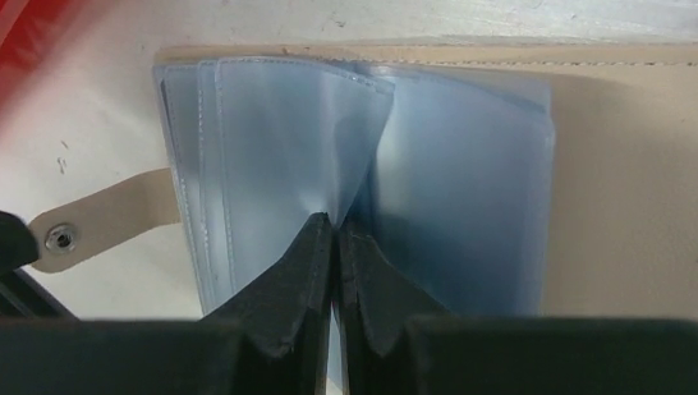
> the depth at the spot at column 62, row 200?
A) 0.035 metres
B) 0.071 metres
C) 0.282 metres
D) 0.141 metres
C) 0.282 metres
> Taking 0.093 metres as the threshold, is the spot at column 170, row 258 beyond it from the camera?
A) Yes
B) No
A) Yes
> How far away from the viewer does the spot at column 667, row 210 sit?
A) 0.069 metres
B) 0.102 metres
B) 0.102 metres
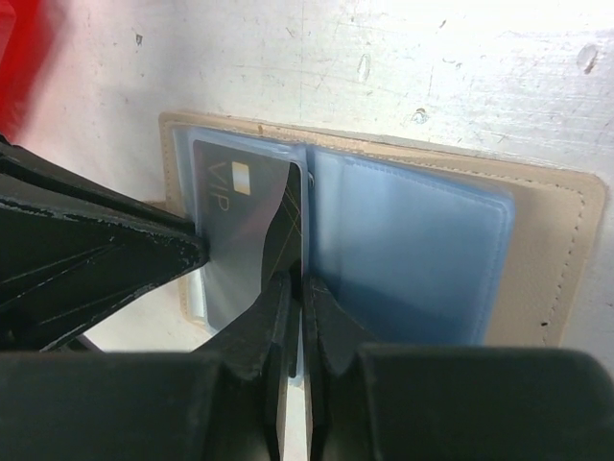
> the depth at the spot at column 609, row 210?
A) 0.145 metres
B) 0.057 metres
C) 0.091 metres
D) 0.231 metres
C) 0.091 metres
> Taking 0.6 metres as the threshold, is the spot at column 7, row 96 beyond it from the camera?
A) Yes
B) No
B) No
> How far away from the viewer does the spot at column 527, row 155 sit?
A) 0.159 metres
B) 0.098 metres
B) 0.098 metres
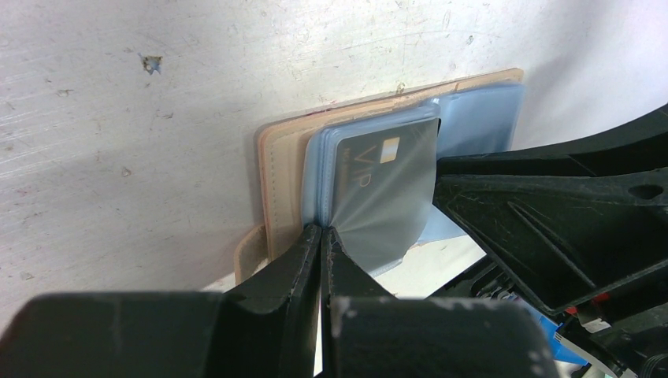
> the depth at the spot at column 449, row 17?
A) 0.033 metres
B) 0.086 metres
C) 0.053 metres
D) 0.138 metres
D) 0.138 metres
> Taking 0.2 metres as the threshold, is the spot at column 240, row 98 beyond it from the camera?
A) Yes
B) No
B) No
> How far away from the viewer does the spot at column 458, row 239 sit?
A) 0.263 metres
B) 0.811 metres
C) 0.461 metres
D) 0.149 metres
A) 0.263 metres
